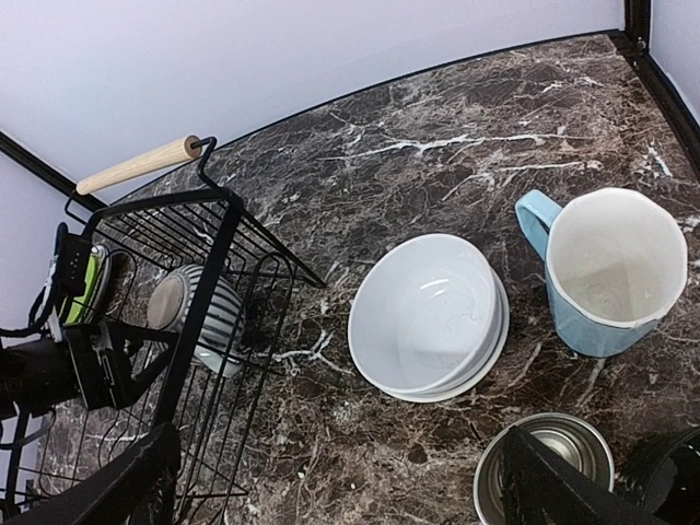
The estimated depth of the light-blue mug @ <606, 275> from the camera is 9.2 inches.
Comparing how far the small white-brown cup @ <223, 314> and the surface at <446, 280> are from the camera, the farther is the small white-brown cup @ <223, 314>.
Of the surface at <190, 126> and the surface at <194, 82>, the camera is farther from the surface at <190, 126>.
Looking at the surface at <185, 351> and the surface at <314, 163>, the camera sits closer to the surface at <185, 351>.
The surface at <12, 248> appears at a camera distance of 25.2 inches.
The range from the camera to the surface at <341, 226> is 16.0 inches.
